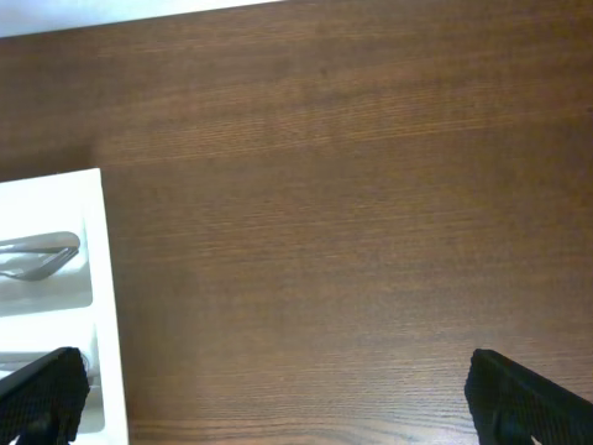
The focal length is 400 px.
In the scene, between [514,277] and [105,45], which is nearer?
[514,277]

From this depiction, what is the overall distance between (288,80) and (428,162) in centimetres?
15.4

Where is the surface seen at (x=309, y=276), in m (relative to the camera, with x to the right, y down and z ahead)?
(0.012, 0.050, 0.372)

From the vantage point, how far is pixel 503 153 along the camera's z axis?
380 mm

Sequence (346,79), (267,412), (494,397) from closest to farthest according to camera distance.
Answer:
(494,397), (267,412), (346,79)

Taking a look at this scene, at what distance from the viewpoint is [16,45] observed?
15.55 inches

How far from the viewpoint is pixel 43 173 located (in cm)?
38.3

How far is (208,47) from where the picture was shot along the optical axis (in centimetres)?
39.2

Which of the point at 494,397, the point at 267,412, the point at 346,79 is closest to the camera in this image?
the point at 494,397

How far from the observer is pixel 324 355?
365 millimetres

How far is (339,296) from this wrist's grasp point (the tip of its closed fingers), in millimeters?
281

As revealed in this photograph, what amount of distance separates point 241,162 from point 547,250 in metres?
0.291

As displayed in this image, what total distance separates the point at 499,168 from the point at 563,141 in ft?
0.210

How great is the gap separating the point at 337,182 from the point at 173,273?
0.177 metres

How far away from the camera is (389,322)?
0.368 meters

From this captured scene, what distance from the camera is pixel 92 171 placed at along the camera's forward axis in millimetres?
329

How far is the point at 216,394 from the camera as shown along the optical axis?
363mm

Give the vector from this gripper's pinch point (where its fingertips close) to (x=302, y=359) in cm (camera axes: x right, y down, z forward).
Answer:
(1.1, 9.0, 27.1)

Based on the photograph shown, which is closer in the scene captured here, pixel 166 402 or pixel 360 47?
pixel 166 402

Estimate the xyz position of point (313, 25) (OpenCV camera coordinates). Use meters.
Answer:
(0.016, -0.194, 0.393)

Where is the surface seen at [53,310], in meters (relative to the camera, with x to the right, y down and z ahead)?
(-0.226, 0.082, 0.358)

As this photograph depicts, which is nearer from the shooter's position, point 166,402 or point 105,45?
point 166,402

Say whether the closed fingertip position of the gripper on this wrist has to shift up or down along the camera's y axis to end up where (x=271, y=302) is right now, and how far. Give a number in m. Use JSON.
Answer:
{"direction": "down", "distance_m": 0.039}

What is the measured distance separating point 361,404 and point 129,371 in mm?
216

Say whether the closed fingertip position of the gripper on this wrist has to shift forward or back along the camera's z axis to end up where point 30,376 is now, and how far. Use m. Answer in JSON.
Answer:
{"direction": "back", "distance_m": 0.022}

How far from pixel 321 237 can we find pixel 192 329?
148 millimetres

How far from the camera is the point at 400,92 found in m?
0.386
